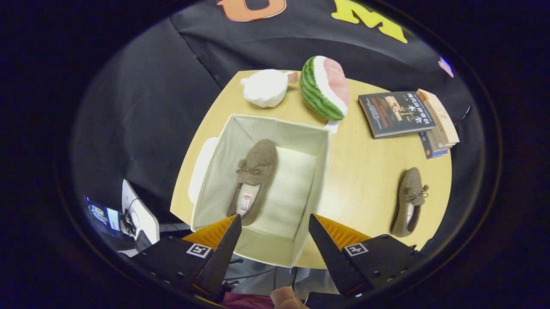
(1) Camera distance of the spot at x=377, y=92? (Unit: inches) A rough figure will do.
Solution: ~16 inches
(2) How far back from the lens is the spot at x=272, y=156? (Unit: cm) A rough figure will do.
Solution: ~31 centimeters
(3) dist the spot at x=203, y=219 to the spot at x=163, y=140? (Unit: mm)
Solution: ~785 millimeters
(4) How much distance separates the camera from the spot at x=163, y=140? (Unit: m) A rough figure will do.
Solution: ~0.64 meters
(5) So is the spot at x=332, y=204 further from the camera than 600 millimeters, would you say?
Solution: no
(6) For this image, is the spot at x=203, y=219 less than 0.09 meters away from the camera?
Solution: no
